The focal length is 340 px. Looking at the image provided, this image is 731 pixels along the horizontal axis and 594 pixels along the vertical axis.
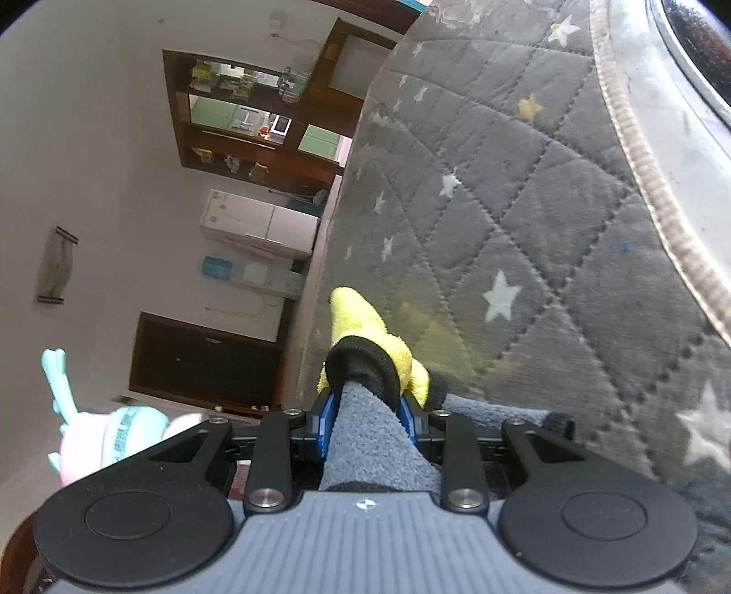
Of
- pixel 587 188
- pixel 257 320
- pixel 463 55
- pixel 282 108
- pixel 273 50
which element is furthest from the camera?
pixel 257 320

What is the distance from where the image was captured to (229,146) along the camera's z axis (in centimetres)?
377.1

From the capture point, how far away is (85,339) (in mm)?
3283

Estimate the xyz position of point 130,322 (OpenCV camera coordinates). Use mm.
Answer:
(-3134, -1, 3843)

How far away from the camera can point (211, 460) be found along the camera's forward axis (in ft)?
0.224

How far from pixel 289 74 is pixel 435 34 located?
243.8 centimetres

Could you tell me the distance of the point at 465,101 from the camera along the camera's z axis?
220mm

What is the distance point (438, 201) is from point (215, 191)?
14.526ft

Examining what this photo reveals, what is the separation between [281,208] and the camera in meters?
4.062

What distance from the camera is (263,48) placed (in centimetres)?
197.7

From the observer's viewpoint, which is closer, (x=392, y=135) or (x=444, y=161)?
(x=444, y=161)

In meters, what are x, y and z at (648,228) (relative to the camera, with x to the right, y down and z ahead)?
(0.100, -0.033, 0.087)

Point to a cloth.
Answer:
(375, 439)

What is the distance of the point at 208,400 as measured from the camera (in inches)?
175.80

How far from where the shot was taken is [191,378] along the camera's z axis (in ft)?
14.306

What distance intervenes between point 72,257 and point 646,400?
412.0cm

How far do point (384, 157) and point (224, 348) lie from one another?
15.096ft

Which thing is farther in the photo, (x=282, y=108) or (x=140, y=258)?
(x=140, y=258)
